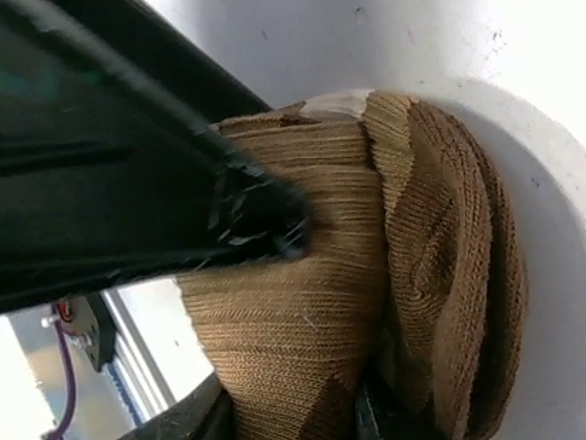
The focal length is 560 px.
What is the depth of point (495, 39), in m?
0.094
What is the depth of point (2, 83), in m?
0.084
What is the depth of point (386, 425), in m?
0.093
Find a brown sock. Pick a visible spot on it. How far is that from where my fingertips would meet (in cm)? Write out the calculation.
Where the fingertips would meet: pixel (301, 362), depth ≈ 14.9 cm
Brown sock: pixel (397, 175), depth ≈ 10.8 cm
Forward = object depth - fingertip depth = 10.8 - 14.9 = -4.1 cm
Right of the fingertips ≈ 2.0 cm
Down from the fingertips ≈ -4.1 cm
Total distance = sqrt(forward^2 + right^2 + down^2) = sqrt((-4.1)^2 + 2.0^2 + (-4.1)^2) = 6.1 cm
